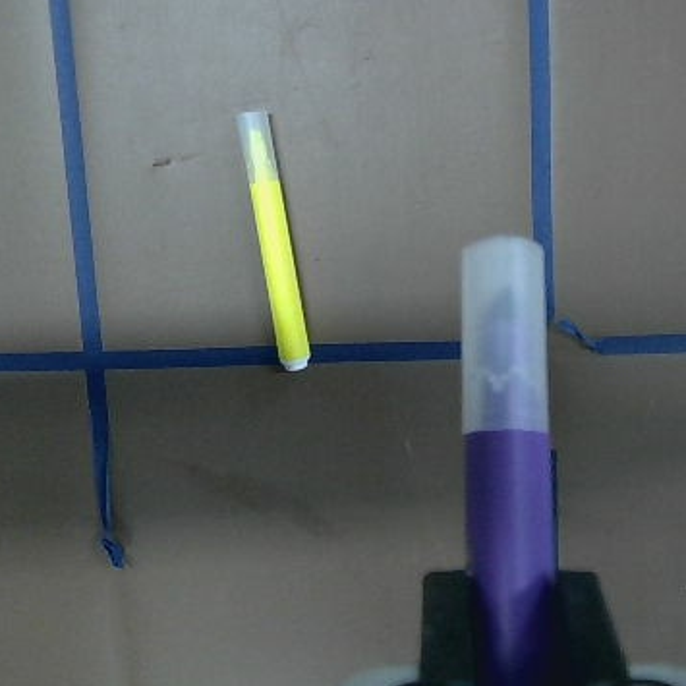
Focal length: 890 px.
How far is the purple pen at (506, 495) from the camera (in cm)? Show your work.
Actual size ≈ 1.5 cm
Opposite edges: (468, 497), (551, 494)
Size in the image = √((551 - 468)² + (497 - 494)²) = 83 px
Depth = focal length × actual size / size in the image = 890 × 1.5 / 83 = 16.1 cm
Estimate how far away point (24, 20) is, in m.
0.448
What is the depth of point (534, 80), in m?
0.450
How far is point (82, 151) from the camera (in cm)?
45.7
